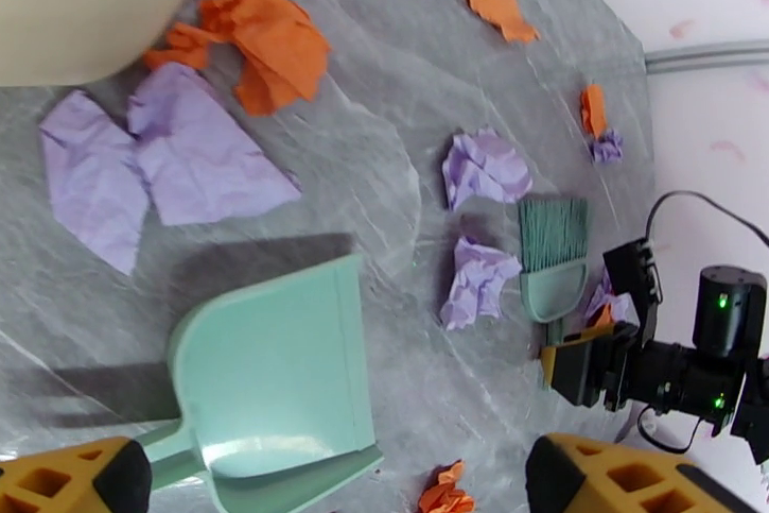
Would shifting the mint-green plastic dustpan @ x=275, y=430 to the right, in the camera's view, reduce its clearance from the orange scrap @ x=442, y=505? yes
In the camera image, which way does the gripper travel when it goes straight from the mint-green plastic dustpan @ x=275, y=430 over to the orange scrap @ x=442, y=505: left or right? right
